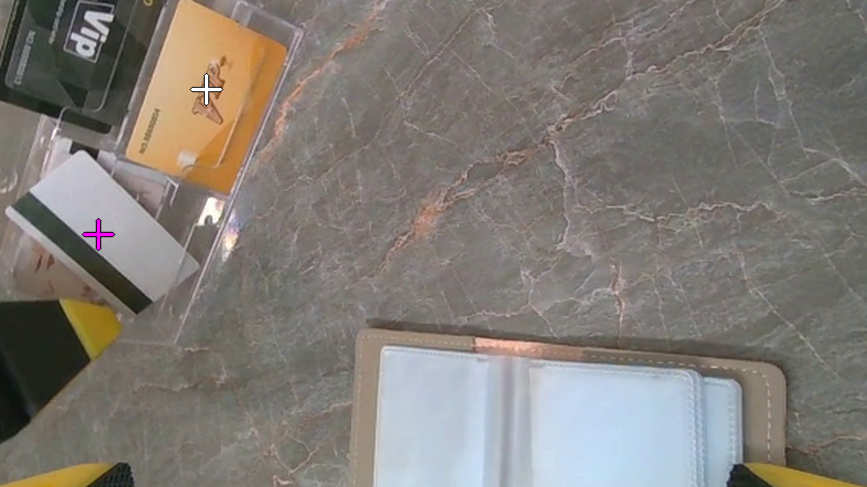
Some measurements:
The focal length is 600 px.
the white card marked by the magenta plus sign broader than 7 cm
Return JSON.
{"result": false}
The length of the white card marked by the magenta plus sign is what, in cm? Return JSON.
{"result_cm": 8.5}
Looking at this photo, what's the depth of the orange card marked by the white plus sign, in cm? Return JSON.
{"result_cm": 29.7}
